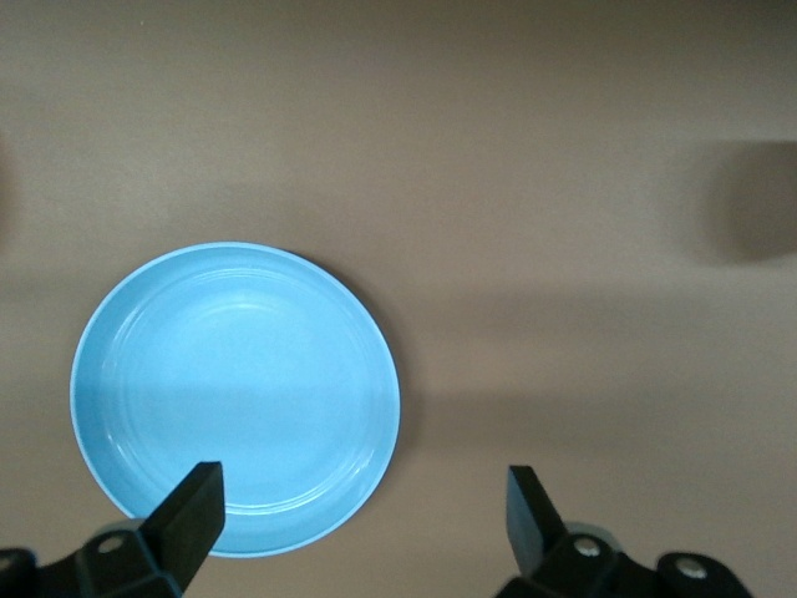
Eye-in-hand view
Q1. Where does the blue plate seen at 228,354 sit relative to the end effector, in its frame, along all three axes in mm?
A1. left 98; up 9; forward 146

